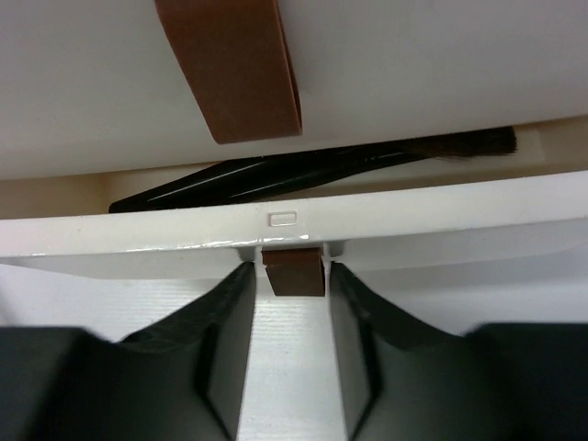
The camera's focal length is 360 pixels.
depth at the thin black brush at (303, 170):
17 centimetres
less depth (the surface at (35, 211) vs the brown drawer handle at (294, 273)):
The brown drawer handle at (294, 273)
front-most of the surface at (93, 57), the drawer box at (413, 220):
The surface at (93, 57)
